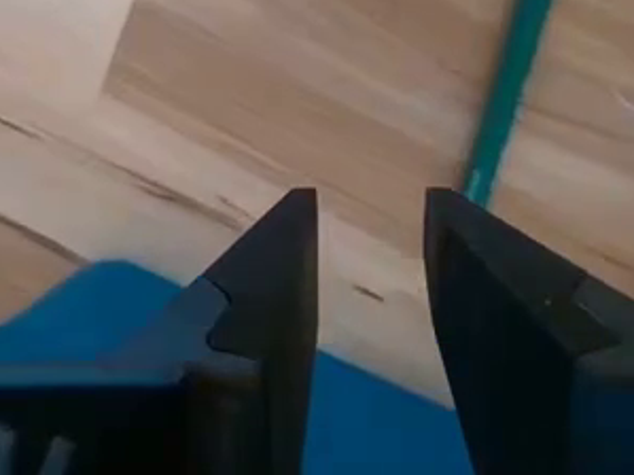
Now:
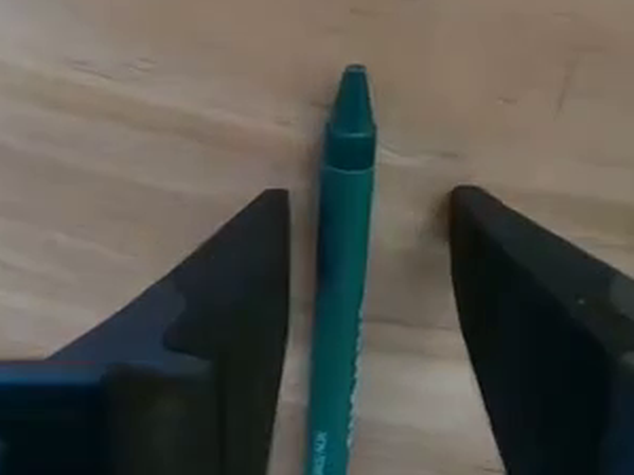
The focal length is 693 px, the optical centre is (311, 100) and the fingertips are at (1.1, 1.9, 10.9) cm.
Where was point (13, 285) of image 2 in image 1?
[307, 34]
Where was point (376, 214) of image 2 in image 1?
[548, 24]
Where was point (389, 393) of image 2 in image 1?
[523, 166]
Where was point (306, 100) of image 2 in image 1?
out of view
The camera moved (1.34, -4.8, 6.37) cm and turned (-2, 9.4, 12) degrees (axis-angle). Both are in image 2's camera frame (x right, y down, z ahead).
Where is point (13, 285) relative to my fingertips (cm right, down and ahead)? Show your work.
Same point in image 1: (307, 34)
Lens distortion: small
Corrected for the turn = (307, 34) rotated by (2, -9.4, -12) degrees = (176, 23)
Disparity in y = 23 - 285 = -262 px
Pixels from centre = 23 - 100 = -77 px
Depth = (focal length * move down - pixels from centre * move ahead) / disparity = (693 * (-4.8) - (-77) * 6.37) / (-262) = (-3326.4 - (-490.49)) / (-262) = -2835.91 / (-262) = 10.8 cm
Right of the camera = (x - centre x) * depth / focal length = (13 - 311) * 10.8 / 693 = -4.6 cm
Down from the camera = (y - centre y) * depth / focal length = (285 - 100) * 10.8 / 693 = 2.9 cm
From the fingertips = (right, down, depth) - fingertips = (-4.6, 2.9, 10.8) - (1.1, 1.9, 10.9) = (-5.7, 1.0, -0.1) cm
Between the fingers? no
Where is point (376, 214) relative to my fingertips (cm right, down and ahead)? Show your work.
Same point in image 1: (548, 24)
Lens distortion: small
Corrected for the turn = (548, 24) rotated by (2, -9.4, -12) degrees = (406, -32)
Disparity in y = -32 - 214 = -246 px
Pixels from centre = -32 - 100 = -132 px
Depth = (focal length * move down - pixels from centre * move ahead) / disparity = (693 * (-4.8) - (-132) * 6.37) / (-246) = (-3326.4 - (-840.84)) / (-246) = -2485.56 / (-246) = 10.1 cm
Right of the camera = (x - centre x) * depth / focal length = (376 - 311) * 10.1 / 693 = 0.9 cm
Down from the camera = (y - centre y) * depth / focal length = (214 - 100) * 10.1 / 693 = 1.7 cm
From the fingertips = (right, down, depth) - fingertips = (0.9, 1.7, 10.1) - (1.1, 1.9, 10.9) = (-0.2, -0.2, -0.8) cm
Between the fingers? yes
